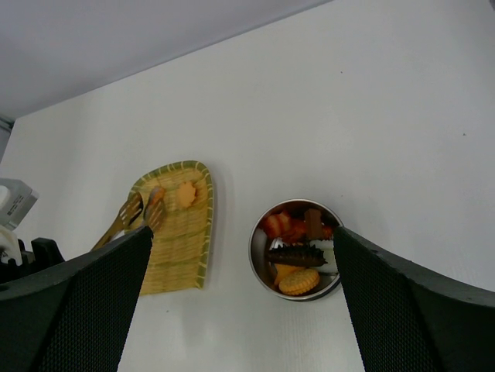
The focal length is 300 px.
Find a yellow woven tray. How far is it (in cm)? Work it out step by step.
Location: (178, 263)
Opposite edges: (169, 164), (181, 289)
Apparent size = sqrt((181 - 169)**2 + (289 - 164)**2) = 126 px
Physical size ~ 20.7 cm
Depth = focal length * physical size / apparent size = 300 * 20.7 / 126 = 49.3 cm
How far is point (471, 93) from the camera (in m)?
0.402
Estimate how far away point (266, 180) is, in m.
0.474
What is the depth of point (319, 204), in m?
0.368
